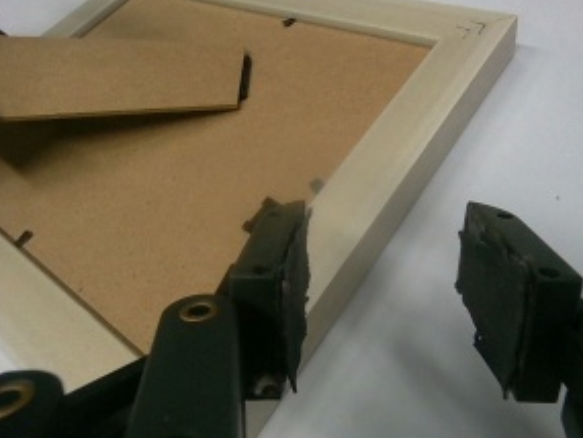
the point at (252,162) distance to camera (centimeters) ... 17
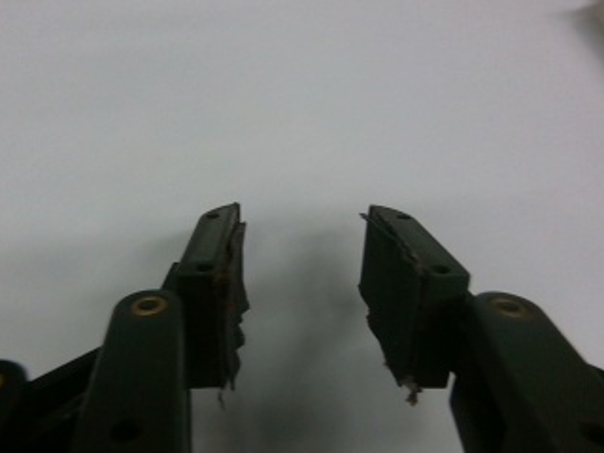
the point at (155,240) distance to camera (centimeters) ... 15
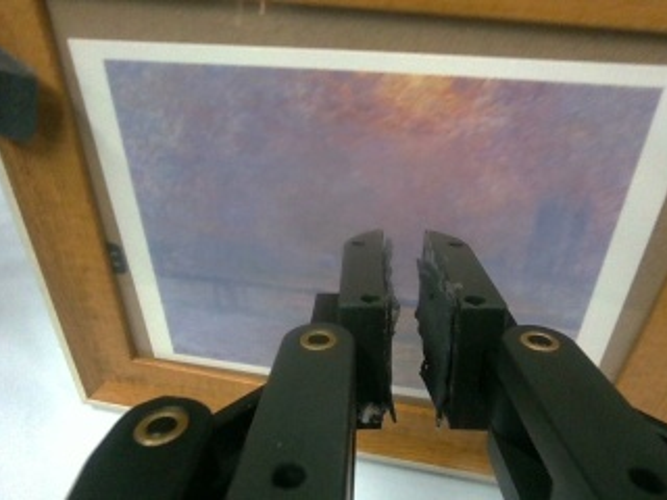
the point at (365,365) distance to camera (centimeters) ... 8
